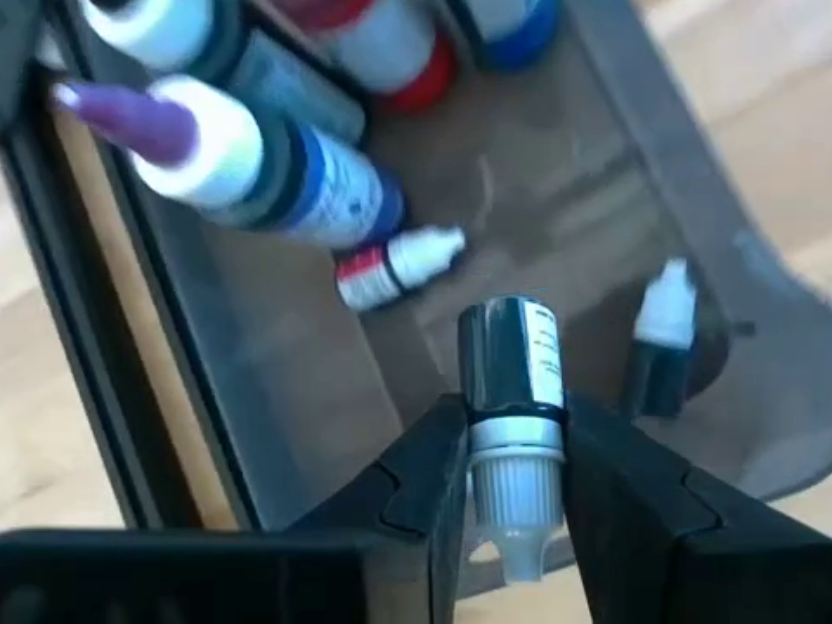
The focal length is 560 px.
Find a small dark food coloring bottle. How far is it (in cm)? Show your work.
Location: (510, 354)
Endpoints: (504, 296), (529, 580)
Size in the image = √((529 − 504)² + (580 − 296)²) = 285 px
True size ≈ 4.6 cm
Distance from the camera = focal length × true size / size in the image = 560 × 4.6 / 285 = 9.0 cm
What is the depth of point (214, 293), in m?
0.244
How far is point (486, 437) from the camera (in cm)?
9.0
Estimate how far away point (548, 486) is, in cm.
8.8
